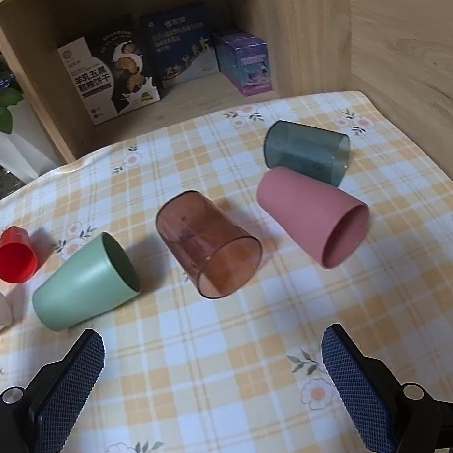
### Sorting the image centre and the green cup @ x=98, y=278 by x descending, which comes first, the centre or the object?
The centre.

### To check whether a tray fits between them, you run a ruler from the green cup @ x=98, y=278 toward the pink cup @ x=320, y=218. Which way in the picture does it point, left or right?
Right.

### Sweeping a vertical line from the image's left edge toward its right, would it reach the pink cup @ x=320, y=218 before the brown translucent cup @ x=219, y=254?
No.

